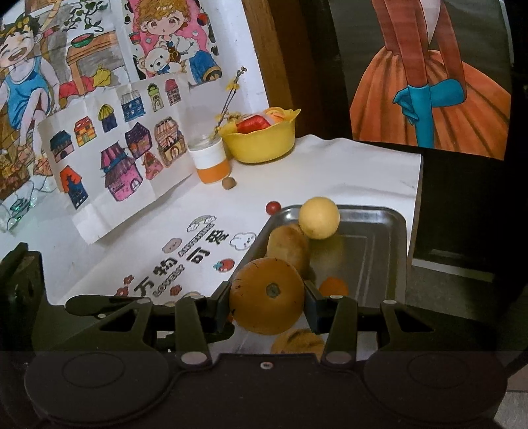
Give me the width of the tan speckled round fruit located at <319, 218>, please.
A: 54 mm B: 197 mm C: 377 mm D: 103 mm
A

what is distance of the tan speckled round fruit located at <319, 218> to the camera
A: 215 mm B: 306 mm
B

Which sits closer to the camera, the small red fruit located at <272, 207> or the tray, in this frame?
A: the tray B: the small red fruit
A

